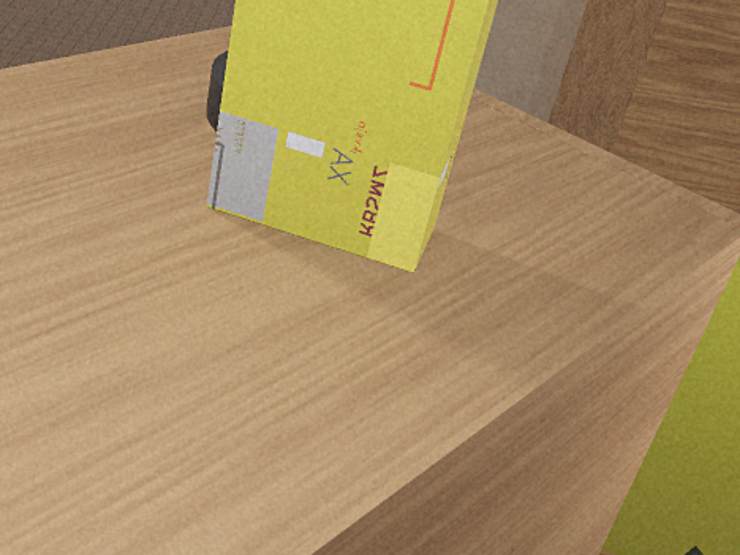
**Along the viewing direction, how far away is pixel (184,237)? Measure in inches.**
Maybe 16.5 inches.

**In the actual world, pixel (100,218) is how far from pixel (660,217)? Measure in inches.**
It comes to 11.0 inches.

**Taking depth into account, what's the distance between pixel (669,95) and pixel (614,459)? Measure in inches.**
That's roughly 71.1 inches.

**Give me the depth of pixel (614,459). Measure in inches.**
Depth: 21.9 inches.

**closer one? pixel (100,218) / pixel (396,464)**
I'd say pixel (396,464).

